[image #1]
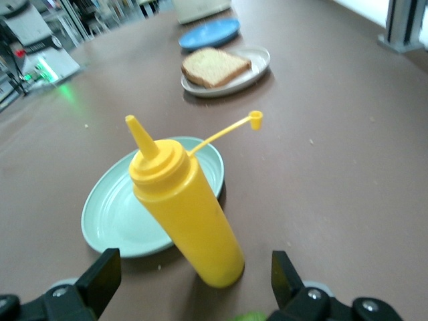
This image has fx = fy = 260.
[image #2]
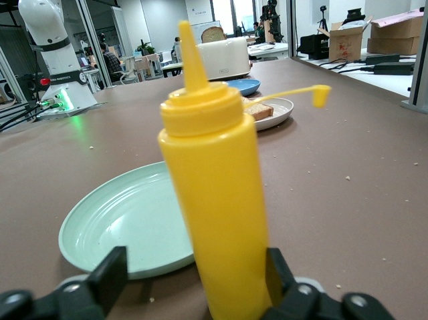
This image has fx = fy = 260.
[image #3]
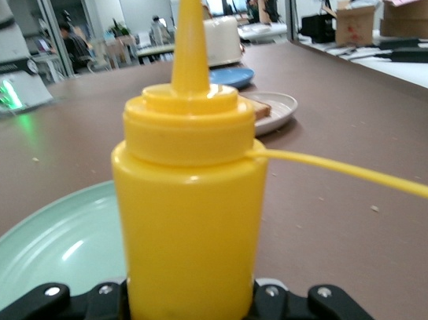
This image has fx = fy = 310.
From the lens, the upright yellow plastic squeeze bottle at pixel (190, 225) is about 8 centimetres away.
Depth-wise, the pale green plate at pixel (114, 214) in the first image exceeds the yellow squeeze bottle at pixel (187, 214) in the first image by 18 centimetres.
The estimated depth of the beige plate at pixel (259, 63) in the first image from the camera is 56 centimetres.
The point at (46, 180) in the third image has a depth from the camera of 43 centimetres.
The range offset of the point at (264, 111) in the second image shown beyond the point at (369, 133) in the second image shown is 13 centimetres.
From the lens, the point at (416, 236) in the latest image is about 23 centimetres away.
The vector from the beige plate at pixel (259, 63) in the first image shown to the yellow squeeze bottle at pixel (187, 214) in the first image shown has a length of 47 centimetres.
